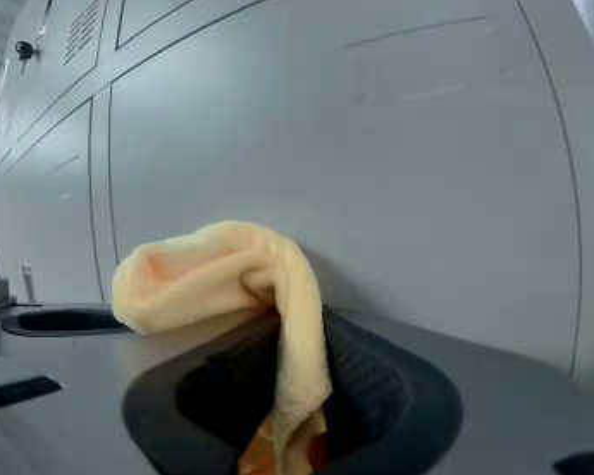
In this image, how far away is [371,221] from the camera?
0.104 metres

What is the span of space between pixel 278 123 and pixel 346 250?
6.5cm

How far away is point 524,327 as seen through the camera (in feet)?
0.292

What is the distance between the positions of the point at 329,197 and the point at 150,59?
154 mm

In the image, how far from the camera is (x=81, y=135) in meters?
0.174

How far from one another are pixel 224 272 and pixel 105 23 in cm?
25.4

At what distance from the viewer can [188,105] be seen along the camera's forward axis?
12.8cm

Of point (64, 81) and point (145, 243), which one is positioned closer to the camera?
point (145, 243)

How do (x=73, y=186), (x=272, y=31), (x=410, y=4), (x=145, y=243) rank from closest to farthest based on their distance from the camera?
(x=410, y=4), (x=272, y=31), (x=145, y=243), (x=73, y=186)

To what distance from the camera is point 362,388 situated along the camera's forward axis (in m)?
0.082

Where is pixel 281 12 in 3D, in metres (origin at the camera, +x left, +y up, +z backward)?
(0.008, 0.112, -0.101)

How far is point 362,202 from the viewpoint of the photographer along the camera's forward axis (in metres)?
0.104

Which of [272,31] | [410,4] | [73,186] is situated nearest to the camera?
[410,4]

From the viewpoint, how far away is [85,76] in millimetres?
169

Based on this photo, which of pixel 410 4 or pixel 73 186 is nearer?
pixel 410 4

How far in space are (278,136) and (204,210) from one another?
0.056 meters

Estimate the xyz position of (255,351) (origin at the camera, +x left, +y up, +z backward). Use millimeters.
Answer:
(14, -40, -90)

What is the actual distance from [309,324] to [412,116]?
9.2 centimetres

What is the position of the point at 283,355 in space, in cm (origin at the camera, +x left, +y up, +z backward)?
(0.5, -4.7, -10.3)

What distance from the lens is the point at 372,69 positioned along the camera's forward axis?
0.092 m

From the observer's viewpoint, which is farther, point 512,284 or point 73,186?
point 73,186

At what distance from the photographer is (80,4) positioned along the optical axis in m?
0.175

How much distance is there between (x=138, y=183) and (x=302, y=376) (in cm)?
14.4
